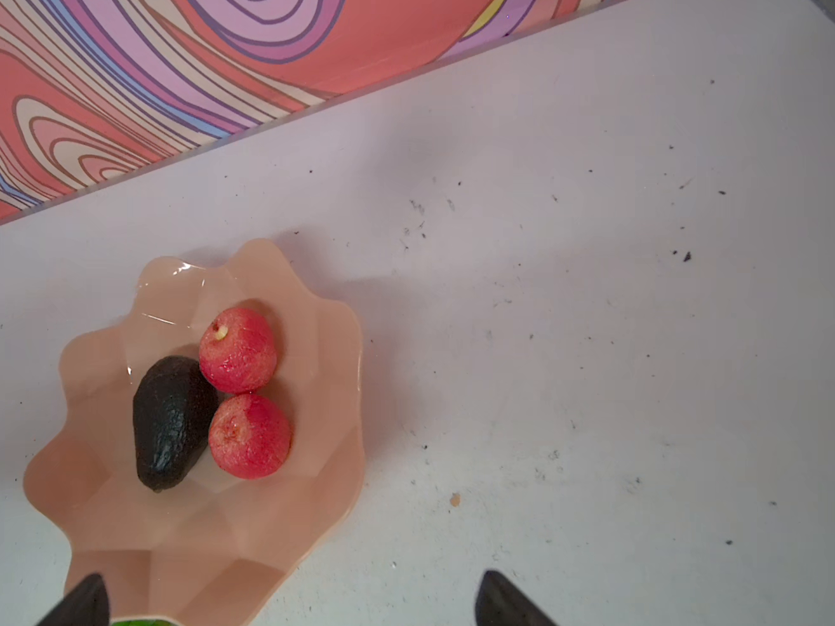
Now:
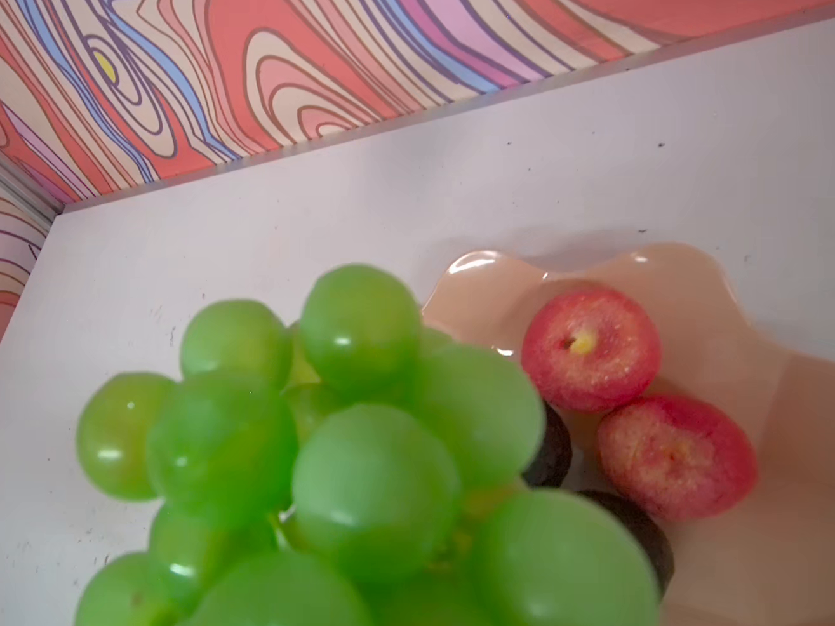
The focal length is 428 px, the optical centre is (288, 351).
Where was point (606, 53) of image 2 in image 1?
[292, 105]
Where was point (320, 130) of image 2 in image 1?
[103, 174]
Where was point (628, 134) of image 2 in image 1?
[296, 164]
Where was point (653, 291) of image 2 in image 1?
[259, 271]
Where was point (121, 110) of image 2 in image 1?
out of view
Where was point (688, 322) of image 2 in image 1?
[279, 289]
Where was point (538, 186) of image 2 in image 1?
[242, 206]
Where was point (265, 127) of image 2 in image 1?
[55, 175]
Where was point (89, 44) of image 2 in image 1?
out of view
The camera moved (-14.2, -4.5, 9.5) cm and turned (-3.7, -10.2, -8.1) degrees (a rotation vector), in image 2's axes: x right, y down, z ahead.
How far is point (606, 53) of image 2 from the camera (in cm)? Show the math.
Same point in image 1: (292, 105)
Lens distortion: small, but non-square pixels can throw off triangulation
Estimated depth: about 36.3 cm
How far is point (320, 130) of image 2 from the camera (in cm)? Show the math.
Same point in image 1: (103, 174)
Lens distortion: small, but non-square pixels can throw off triangulation
Estimated depth: about 48.4 cm
